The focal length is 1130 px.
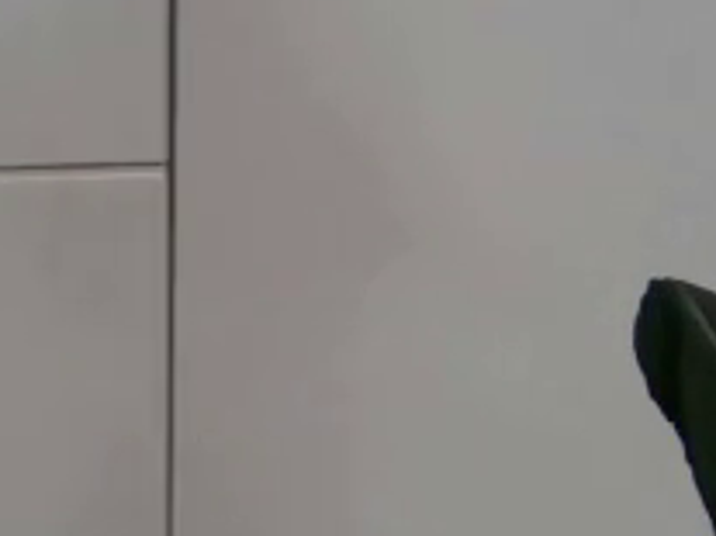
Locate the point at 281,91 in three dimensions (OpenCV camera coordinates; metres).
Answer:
(-0.024, -0.052, 0.340)

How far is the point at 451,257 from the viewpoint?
1.312 ft

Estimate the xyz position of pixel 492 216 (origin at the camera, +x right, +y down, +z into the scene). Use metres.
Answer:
(0.042, -0.017, 0.391)

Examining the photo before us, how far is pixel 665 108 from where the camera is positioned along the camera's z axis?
1.232 feet

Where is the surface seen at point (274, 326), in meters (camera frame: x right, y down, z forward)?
(-0.031, 0.021, 0.406)

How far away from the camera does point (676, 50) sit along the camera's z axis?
36.1 centimetres

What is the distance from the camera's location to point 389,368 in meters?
0.432

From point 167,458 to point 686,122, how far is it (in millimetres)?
221

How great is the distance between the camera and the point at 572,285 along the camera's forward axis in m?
0.420

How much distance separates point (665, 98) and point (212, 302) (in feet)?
0.514

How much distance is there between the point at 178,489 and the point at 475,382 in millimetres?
127

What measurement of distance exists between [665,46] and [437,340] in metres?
0.129

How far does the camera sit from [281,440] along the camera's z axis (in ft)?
1.469

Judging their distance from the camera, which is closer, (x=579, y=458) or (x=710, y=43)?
(x=710, y=43)

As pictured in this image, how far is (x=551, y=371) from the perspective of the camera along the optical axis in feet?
1.477

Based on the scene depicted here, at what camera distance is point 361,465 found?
1.532 feet

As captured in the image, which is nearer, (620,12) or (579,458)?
(620,12)

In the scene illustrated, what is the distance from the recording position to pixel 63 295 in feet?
1.229

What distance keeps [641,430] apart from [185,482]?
7.35 inches

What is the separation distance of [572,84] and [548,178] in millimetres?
35
